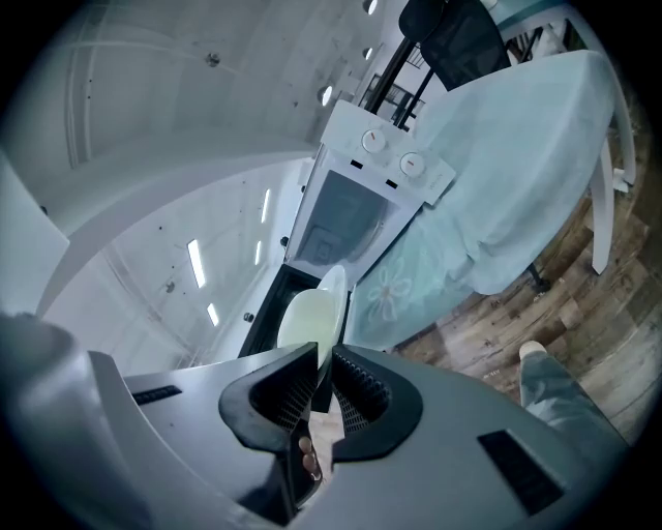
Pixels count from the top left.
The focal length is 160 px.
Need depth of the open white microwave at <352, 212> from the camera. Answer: About 352 mm
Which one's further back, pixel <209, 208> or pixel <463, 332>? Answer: Pixel <209, 208>
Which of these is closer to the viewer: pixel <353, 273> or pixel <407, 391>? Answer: Pixel <407, 391>
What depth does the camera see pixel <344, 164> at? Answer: About 278 mm
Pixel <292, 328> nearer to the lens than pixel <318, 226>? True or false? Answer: True
